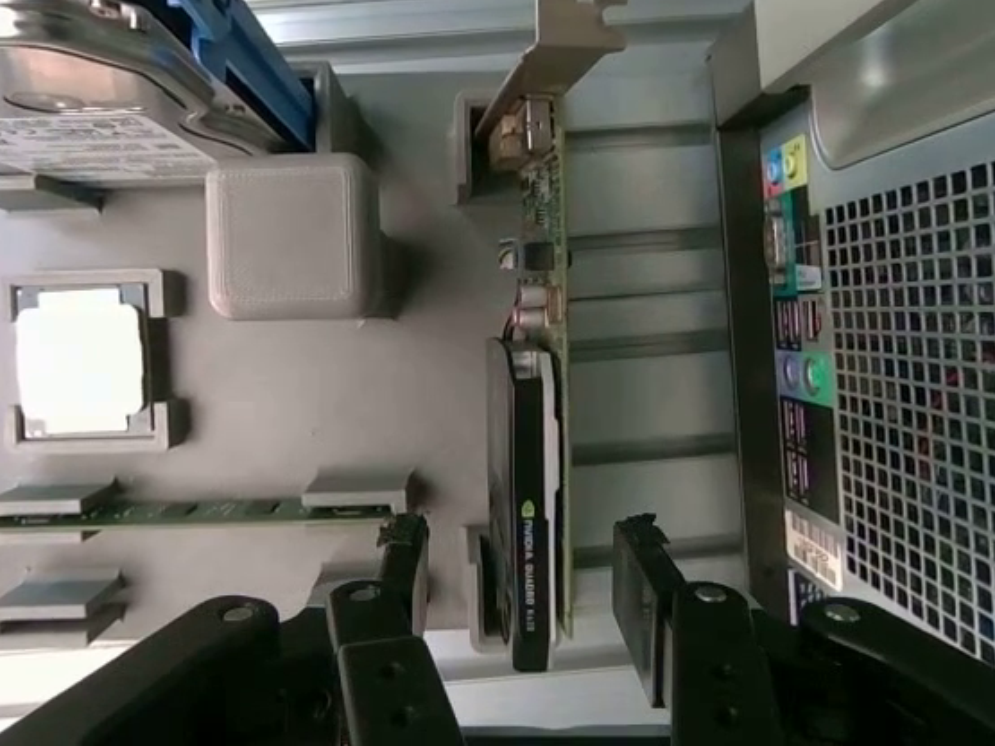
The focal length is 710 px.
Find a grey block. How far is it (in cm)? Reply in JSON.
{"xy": [291, 235], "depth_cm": 12.2}
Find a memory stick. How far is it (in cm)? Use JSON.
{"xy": [181, 511], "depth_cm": 24.9}
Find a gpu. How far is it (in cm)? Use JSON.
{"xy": [529, 477], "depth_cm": 18.8}
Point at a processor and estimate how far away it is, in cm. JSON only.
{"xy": [83, 354], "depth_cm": 24.5}
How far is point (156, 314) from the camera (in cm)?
25.2
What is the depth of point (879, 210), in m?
0.19
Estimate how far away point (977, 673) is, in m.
0.08
